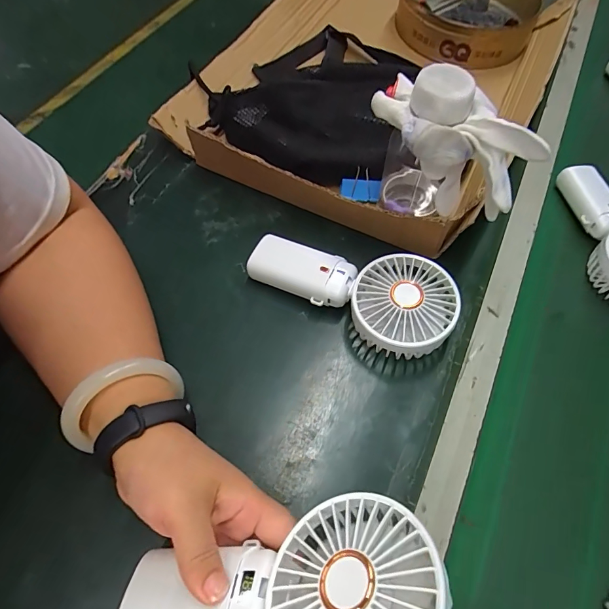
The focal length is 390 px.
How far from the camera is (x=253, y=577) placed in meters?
0.21

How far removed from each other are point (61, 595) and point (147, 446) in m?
0.14

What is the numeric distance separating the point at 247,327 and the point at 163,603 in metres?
0.20

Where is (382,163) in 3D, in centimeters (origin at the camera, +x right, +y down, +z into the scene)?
(8.0, -13.8, 38.8)

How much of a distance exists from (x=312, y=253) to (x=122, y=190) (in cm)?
21.3

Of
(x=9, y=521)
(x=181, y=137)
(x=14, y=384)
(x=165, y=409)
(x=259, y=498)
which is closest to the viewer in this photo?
(x=259, y=498)

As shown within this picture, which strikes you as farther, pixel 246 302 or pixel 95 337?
pixel 246 302

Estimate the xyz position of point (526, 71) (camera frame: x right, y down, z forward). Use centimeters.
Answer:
(34.5, -35.8, 59.0)

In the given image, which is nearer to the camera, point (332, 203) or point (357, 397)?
point (357, 397)

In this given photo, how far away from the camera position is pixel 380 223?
1.181ft

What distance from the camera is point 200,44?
1565 mm

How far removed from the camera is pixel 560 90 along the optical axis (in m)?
0.52

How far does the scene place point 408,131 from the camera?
0.933 feet

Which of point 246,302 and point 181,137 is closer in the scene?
point 246,302

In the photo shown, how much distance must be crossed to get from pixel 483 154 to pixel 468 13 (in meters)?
0.41

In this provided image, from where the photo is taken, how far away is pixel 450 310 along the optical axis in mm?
308

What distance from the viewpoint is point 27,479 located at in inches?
12.04

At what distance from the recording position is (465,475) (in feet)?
0.97

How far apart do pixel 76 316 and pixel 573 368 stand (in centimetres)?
46.3

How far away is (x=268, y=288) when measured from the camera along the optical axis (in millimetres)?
367

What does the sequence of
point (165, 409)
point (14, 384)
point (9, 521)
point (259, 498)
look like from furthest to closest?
point (14, 384) > point (9, 521) > point (165, 409) > point (259, 498)

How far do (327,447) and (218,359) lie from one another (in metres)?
0.11

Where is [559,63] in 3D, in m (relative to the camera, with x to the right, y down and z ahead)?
(0.361, -0.338, 0.532)
